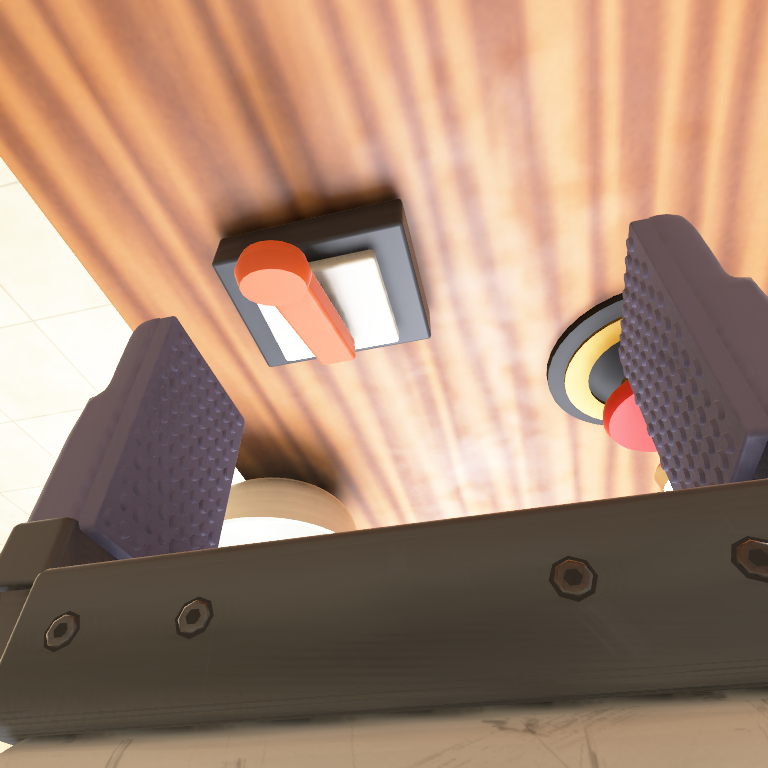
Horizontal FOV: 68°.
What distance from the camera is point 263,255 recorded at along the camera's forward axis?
196mm

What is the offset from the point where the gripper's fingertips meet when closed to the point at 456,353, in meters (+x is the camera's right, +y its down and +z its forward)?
(0.037, -0.007, 0.201)

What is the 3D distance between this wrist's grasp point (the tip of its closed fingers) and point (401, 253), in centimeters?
13.4

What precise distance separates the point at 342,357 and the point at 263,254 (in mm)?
87

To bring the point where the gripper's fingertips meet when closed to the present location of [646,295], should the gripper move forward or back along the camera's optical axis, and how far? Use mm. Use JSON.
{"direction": "back", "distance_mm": 27}

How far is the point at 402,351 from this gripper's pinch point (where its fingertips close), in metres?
0.200

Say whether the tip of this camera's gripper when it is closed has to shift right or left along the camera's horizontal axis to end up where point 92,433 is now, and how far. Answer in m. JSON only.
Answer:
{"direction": "left", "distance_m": 0.058}

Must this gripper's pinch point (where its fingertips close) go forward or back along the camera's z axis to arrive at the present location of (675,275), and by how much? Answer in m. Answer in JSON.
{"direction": "back", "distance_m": 0.035}

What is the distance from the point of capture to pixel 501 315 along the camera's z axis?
0.311 metres

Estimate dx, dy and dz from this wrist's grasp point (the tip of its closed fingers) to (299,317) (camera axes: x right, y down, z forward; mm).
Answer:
(-40, -17, 107)

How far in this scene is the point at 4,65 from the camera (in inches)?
8.68

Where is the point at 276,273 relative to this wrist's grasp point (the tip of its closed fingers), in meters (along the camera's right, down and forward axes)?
(-0.042, -0.027, 0.067)

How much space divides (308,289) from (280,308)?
17 millimetres

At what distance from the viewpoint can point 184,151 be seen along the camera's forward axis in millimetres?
245

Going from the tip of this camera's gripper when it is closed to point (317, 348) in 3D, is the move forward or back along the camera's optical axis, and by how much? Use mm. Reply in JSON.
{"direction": "forward", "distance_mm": 133}

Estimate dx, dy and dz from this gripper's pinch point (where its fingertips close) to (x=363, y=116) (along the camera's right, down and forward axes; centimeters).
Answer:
(-1.3, -9.9, 10.3)

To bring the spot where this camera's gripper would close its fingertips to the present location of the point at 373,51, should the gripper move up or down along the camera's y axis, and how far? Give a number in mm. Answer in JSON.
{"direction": "up", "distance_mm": 115}

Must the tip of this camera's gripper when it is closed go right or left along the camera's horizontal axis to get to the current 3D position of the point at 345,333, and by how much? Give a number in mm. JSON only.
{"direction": "left", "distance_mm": 23}

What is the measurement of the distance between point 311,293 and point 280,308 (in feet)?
0.052

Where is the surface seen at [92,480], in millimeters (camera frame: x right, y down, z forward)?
(-49, 16, 96)
